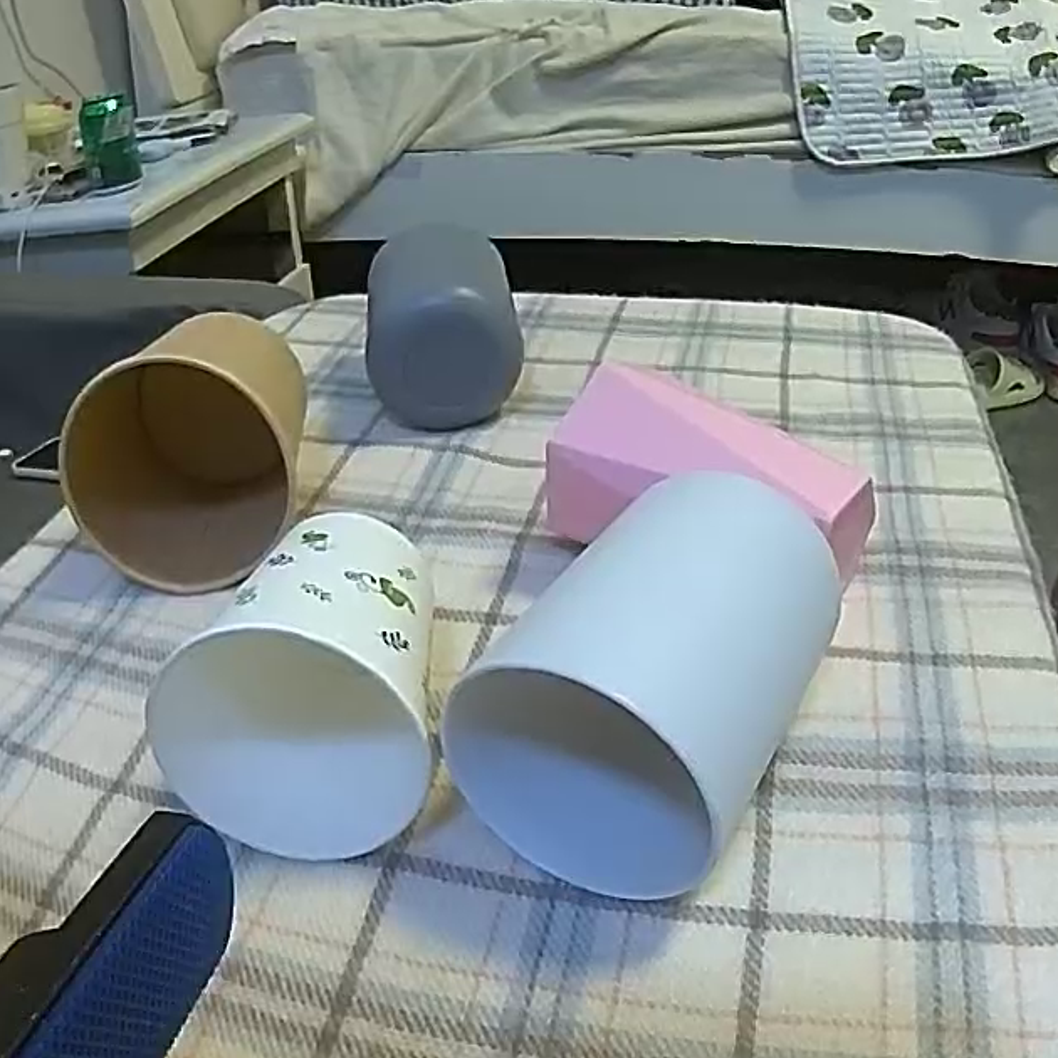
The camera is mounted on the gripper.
Starting above the grey-blue cup seen at (447,350), does the gripper need to move left in the image to reach the brown paper cup seen at (177,449)?
yes
Because of the plain white cup seen at (289,729), which side of the frame is the risky lane, left or right?
left
Suppose a tracker confused the two and placed the brown paper cup seen at (177,449) at the grey-blue cup seen at (447,350)'s location. In the image, is its error toward the right or left?
right
Towing the grey-blue cup seen at (447,350) and the plain white cup seen at (289,729) away from the lens together, is the grey-blue cup seen at (447,350) the trailing one?
no
If a photographer sorted just the plain white cup seen at (289,729) and the grey-blue cup seen at (447,350) into near and far layers, would the plain white cup seen at (289,729) go in the background or the foreground?
the foreground
Is the plain white cup seen at (289,729) lost if only the right half of the frame is kept?
yes
